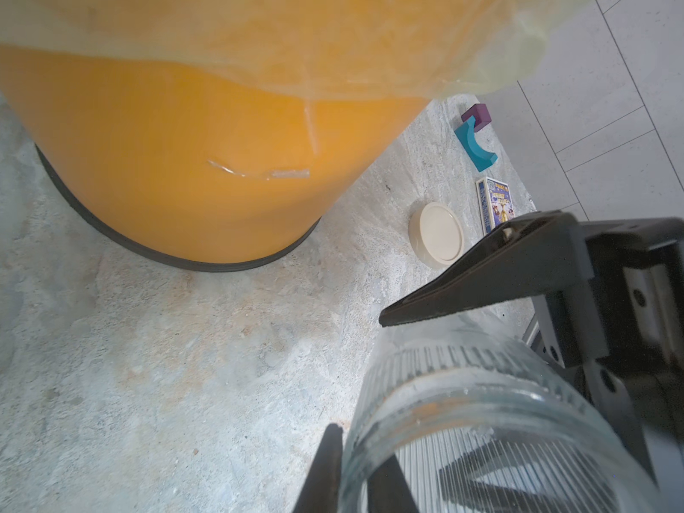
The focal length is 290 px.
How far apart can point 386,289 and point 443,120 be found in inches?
11.20

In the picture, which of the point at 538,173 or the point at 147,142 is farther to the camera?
the point at 538,173

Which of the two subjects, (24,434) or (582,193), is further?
(582,193)

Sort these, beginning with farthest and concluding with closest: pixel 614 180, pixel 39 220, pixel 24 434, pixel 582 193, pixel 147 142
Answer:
pixel 582 193
pixel 614 180
pixel 39 220
pixel 24 434
pixel 147 142

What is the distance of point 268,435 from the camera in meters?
0.228

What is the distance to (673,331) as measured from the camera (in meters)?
0.087

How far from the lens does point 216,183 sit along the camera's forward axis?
0.377ft

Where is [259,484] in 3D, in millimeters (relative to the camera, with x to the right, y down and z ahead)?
(-63, 164, 217)

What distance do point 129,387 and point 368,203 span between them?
10.28 inches

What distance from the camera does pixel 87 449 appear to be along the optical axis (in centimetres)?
18.2

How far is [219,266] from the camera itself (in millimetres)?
236

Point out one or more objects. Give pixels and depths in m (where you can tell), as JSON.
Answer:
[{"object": "small clear ribbed glass jar", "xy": [480, 426]}, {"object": "small card box", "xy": [496, 201], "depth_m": 0.444}]

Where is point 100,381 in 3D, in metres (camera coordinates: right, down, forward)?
(-0.157, 0.077, 0.193)

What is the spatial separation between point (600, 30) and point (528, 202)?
0.244 metres

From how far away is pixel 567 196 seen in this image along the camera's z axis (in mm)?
536

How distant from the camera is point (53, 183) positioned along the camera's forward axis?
0.207m

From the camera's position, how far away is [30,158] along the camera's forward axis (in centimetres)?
20.6

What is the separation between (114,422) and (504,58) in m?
0.273
